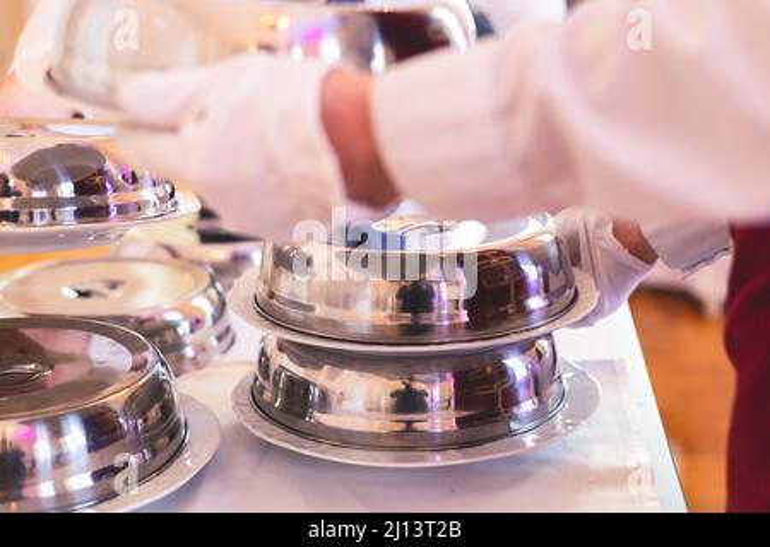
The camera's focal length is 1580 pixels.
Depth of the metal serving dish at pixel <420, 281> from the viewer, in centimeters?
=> 120.0
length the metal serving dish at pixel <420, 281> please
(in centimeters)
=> 24.5
